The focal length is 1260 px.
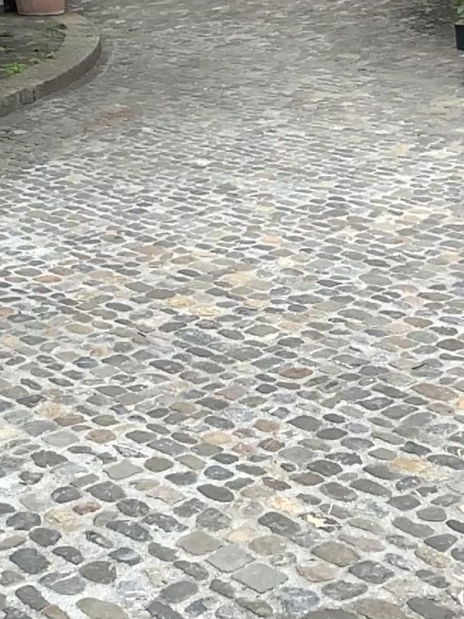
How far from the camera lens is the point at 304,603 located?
273cm

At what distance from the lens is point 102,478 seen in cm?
334

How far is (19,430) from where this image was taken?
365 cm

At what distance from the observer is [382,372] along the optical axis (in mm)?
3957

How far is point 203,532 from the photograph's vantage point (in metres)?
3.04

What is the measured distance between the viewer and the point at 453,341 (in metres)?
4.17
